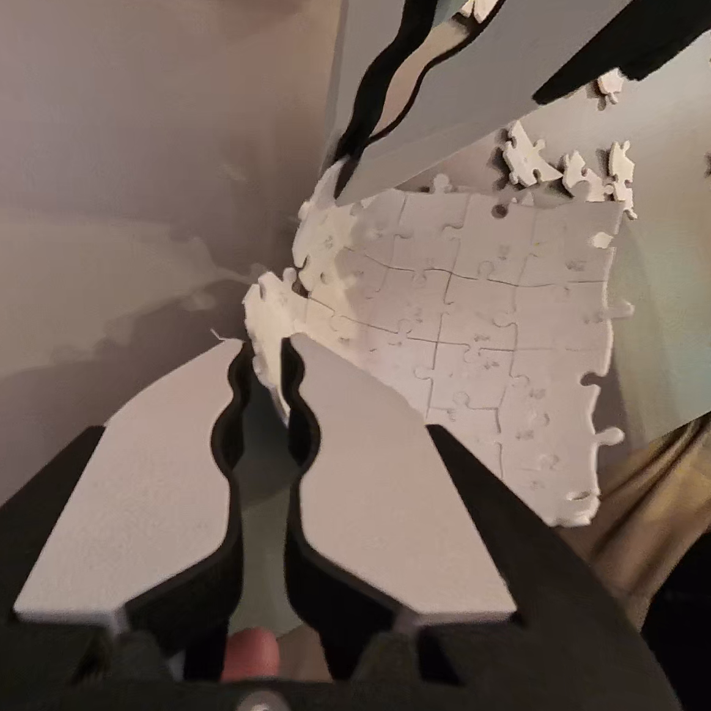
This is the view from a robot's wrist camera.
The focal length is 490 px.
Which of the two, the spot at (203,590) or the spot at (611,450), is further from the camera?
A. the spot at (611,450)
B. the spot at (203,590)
A. the spot at (611,450)
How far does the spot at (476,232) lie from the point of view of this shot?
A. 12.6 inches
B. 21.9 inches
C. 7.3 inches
C. 7.3 inches
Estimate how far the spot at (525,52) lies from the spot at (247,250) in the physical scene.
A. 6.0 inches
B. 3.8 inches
B. 3.8 inches
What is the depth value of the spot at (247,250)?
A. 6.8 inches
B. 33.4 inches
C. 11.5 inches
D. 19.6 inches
A. 6.8 inches
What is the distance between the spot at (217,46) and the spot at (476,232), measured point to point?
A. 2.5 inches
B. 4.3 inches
B. 4.3 inches
